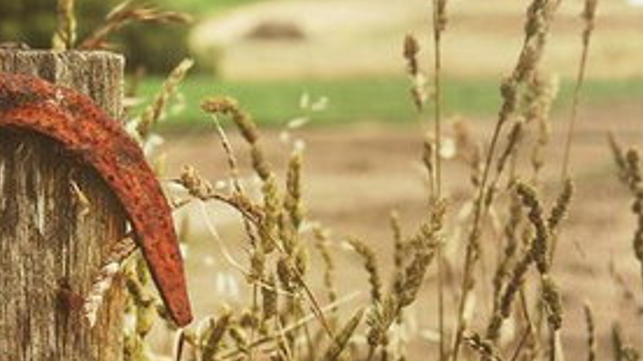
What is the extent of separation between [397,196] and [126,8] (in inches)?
399

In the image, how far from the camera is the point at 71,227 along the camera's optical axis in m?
1.82

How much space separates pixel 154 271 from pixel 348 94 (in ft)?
72.4

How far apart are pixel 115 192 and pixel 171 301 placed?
6.1 inches

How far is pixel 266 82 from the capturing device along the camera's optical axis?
85.6ft

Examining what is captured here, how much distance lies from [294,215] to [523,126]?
427mm

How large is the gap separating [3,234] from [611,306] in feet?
20.4

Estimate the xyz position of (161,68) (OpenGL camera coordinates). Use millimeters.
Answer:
(-2871, 2016, -26309)

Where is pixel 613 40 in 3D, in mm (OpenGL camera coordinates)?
(4543, 2172, -22425)

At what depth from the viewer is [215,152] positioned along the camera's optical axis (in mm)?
15529

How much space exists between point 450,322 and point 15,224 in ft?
12.5

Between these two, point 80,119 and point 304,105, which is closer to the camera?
point 80,119

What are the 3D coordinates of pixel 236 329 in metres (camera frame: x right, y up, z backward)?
(-0.13, -0.23, -2.30)

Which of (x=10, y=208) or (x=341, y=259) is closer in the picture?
(x=10, y=208)

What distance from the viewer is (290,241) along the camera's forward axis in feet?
6.89

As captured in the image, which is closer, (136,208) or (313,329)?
(136,208)

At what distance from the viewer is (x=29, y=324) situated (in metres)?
1.82

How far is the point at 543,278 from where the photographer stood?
185 cm

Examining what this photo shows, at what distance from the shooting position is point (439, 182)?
220 cm

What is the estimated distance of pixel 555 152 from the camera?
1431 cm

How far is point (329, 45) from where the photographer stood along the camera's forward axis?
26.3 meters

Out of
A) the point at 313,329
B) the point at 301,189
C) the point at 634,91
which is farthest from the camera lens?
the point at 634,91

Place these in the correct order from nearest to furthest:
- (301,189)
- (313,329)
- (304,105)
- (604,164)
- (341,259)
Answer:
(301,189), (304,105), (313,329), (341,259), (604,164)
